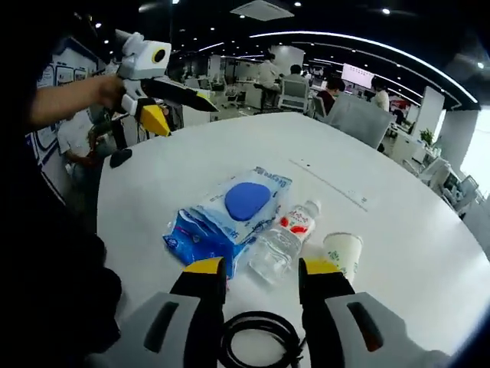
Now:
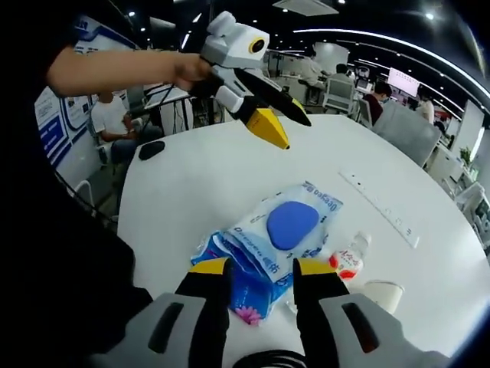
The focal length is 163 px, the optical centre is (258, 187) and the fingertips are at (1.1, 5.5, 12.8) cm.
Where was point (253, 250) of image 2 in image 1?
[214, 221]
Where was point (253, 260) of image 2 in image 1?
[215, 229]
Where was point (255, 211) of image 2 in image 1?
[213, 192]
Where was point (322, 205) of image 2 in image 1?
[273, 183]
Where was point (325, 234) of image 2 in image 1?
[277, 205]
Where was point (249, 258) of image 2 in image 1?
[212, 229]
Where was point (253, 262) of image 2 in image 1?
[215, 231]
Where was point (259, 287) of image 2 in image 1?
[222, 249]
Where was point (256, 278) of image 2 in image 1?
[219, 242]
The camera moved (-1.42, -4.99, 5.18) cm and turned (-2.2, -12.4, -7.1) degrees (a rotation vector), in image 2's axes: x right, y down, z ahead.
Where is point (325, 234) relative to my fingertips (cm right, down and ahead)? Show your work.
Match in image 1: (277, 205)
Lens distortion: too large to triangulate
Depth ≈ 26.4 cm
Right of the camera ≈ 11.9 cm
Down from the camera ≈ 8.3 cm
From the fingertips = (right, down, depth) − fingertips = (11.9, 8.3, 26.4) − (1.1, 5.5, 12.8) = (10.8, 2.8, 13.6) cm
Is that point where the fingertips would close? no
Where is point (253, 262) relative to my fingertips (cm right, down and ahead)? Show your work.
Match in image 1: (215, 231)
Lens distortion: too large to triangulate
Depth ≈ 20.2 cm
Right of the camera ≈ -0.7 cm
Down from the camera ≈ 10.1 cm
From the fingertips = (right, down, depth) − fingertips = (-0.7, 10.1, 20.2) − (1.1, 5.5, 12.8) = (-1.8, 4.6, 7.4) cm
Is that point where the fingertips would close? no
